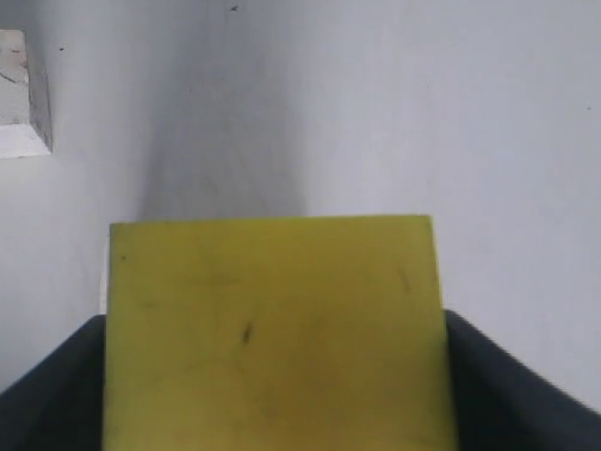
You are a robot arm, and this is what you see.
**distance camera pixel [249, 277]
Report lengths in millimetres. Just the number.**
99

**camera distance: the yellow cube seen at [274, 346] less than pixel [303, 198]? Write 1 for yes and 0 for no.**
1

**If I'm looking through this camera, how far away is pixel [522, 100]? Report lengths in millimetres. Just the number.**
308

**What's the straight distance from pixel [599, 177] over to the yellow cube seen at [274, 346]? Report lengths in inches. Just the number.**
10

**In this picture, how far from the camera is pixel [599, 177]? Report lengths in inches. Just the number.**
12

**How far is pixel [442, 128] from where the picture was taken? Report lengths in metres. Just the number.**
0.30

